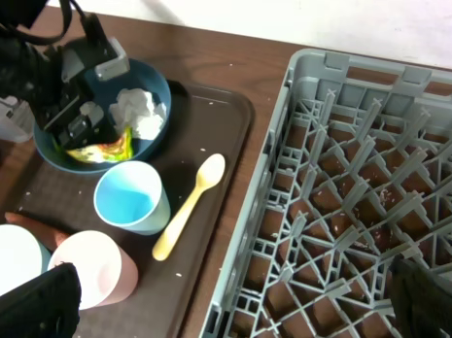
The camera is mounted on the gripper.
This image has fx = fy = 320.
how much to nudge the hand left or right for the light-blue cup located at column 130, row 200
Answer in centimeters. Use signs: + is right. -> -12
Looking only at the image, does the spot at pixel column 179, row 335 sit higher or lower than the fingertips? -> Lower.
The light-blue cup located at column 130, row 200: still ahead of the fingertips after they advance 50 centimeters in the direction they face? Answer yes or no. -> No.
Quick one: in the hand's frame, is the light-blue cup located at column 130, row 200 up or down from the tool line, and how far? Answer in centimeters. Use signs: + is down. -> 12
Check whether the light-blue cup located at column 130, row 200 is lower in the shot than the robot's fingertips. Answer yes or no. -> No.
